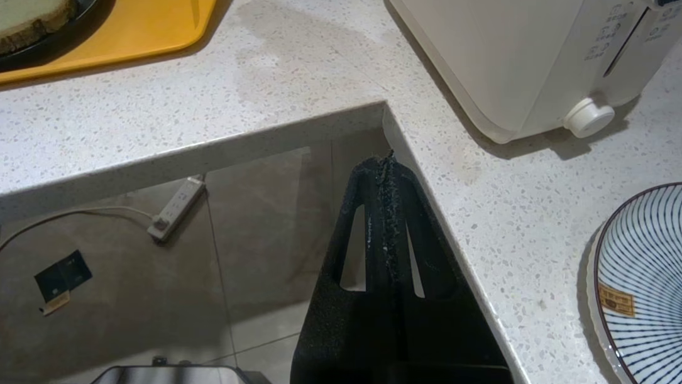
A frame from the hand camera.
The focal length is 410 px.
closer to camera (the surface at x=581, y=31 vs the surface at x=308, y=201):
The surface at x=581, y=31
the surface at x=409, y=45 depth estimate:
38cm
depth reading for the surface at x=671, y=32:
25cm
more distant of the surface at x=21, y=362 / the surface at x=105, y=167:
The surface at x=21, y=362
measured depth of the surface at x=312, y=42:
38cm
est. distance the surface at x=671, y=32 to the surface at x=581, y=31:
8cm
